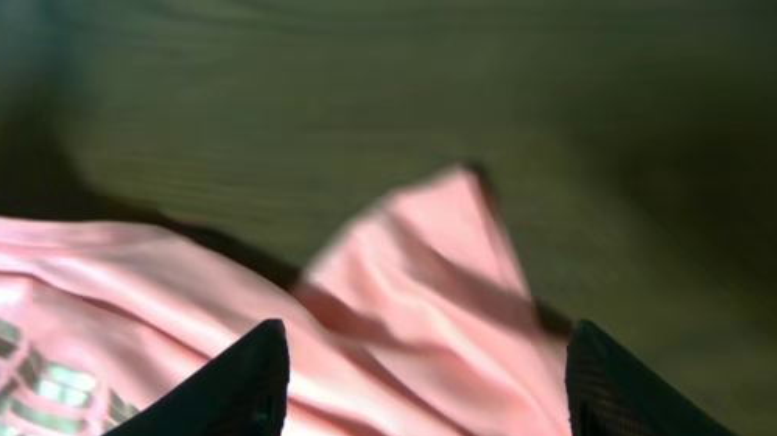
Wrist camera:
> You're looking through the wrist camera. How would you move to aim straight at the pink fabric at pixel [428, 363]?
A: right 0 millimeters, up 111 millimeters B: right 0 millimeters, down 111 millimeters
B: right 0 millimeters, down 111 millimeters
> The pink fabric at pixel [428, 363]: how far in front of the fingers, along the direction the hand points?
A: 111 millimeters B: 164 millimeters
A: 111 millimeters
